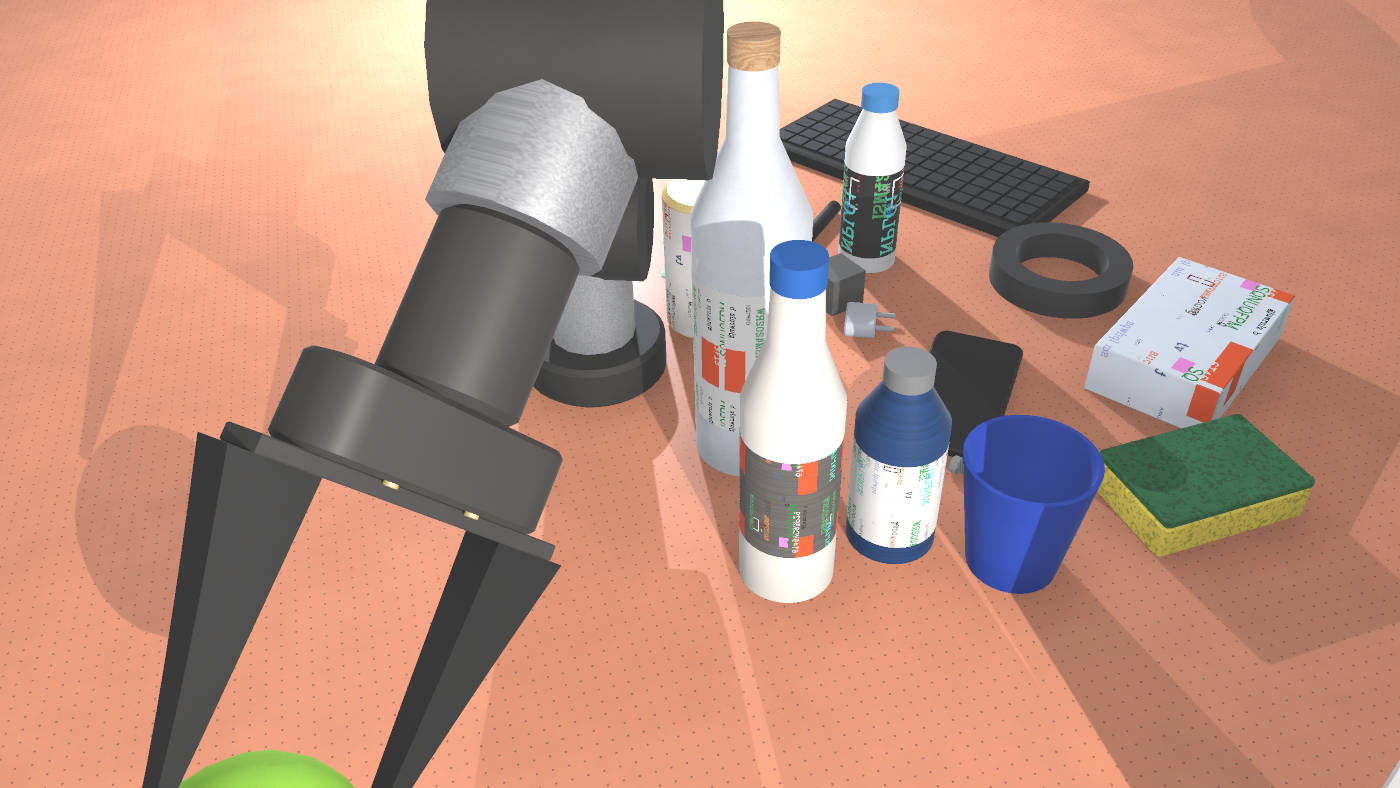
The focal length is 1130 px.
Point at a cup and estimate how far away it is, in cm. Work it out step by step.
Pixel: (1032, 472)
Edge pixels: (976, 576), (1054, 420)
Apparent span = sqrt((1054 - 976)^2 + (576 - 420)^2) = 174 px
Actual span ≈ 10.7 cm
Distance from the camera = focal length * actual span / apparent span = 1130 * 10.7 / 174 = 69.5 cm
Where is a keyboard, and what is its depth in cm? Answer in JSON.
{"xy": [943, 172], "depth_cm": 109.5}
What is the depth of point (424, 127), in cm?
123.3
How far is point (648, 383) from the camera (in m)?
0.85
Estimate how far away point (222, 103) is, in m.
1.29
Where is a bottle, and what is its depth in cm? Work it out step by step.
Pixel: (873, 181)
Edge pixels: (864, 268), (882, 83)
Apparent span = sqrt((882 - 864)^2 + (268 - 83)^2) = 186 px
Actual span ≈ 15.8 cm
Distance from the camera = focal length * actual span / apparent span = 1130 * 15.8 / 186 = 96.0 cm
